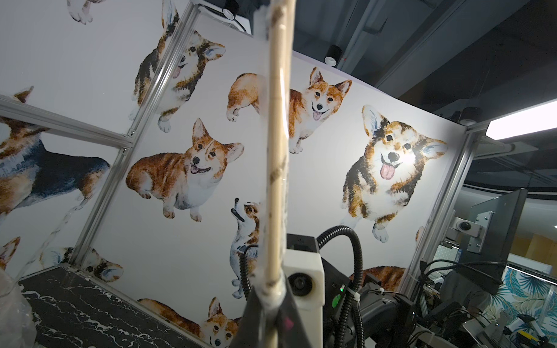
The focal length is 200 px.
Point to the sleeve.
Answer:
(278, 188)

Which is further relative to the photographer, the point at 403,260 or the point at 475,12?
the point at 475,12

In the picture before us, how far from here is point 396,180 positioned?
0.681 m

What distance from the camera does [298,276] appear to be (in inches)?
5.46

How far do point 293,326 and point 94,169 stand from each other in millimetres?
813

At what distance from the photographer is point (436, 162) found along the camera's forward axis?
676 millimetres

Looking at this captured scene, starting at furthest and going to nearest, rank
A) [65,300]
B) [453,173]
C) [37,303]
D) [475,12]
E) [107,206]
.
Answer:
[475,12] → [107,206] → [453,173] → [65,300] → [37,303]

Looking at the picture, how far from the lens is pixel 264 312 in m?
0.070

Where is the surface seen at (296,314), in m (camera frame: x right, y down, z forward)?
(0.006, 0.046, 0.072)

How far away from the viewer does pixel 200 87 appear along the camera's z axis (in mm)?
727

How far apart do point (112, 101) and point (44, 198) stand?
301mm

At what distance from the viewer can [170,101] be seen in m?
0.724

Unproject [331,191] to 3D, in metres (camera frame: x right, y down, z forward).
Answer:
(0.177, 0.054, 0.690)

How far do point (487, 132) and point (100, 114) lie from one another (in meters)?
1.090

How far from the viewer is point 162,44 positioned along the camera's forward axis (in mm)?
668

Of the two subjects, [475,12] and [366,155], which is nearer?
[366,155]

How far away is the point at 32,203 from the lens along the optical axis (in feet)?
1.634

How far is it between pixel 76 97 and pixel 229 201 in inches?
18.99

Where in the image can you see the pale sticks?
(277, 149)
